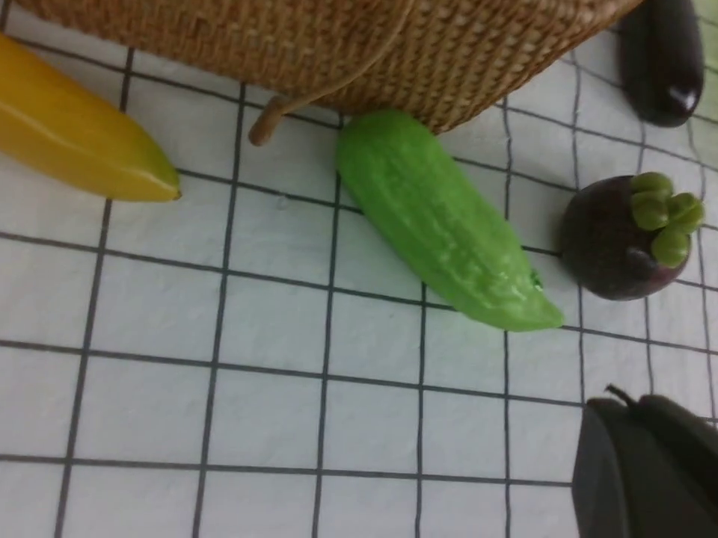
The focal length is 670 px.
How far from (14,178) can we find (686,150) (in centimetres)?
40.5

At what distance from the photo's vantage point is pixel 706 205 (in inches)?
17.77

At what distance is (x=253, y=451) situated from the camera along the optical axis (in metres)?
0.279

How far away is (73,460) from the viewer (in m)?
0.249

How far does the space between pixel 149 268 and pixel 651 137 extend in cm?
33.4

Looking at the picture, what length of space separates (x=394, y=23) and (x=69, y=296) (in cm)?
16.0

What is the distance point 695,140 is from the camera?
462 mm

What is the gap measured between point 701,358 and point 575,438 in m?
0.117

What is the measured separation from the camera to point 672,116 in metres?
0.419

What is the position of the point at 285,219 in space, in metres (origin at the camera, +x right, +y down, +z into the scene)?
(-0.034, -0.023, 0.312)

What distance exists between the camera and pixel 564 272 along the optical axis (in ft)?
1.246

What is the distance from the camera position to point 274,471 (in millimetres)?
281

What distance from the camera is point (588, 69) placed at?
1.423 feet

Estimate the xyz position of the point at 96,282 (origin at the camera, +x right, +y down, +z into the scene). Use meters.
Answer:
(-0.104, 0.006, 0.269)

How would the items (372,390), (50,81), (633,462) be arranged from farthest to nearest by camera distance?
(372,390) > (50,81) > (633,462)

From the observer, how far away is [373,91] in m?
0.298

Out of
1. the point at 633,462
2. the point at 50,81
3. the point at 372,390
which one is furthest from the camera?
the point at 372,390

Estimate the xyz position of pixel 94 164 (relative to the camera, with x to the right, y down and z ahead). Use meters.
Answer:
(-0.100, -0.039, 0.257)

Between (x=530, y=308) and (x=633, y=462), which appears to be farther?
(x=530, y=308)

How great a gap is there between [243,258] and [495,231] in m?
0.112

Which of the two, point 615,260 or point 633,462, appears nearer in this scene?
point 633,462

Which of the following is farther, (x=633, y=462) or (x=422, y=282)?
(x=422, y=282)

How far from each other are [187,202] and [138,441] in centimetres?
10.1
